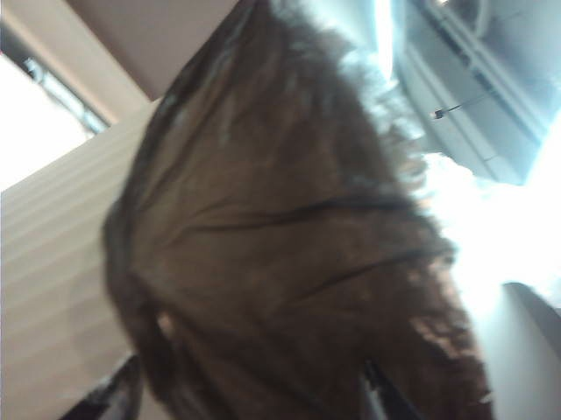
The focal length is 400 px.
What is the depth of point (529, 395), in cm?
402.2
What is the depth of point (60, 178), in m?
0.176
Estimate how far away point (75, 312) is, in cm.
13.8
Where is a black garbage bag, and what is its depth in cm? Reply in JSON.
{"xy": [275, 262], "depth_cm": 10.5}
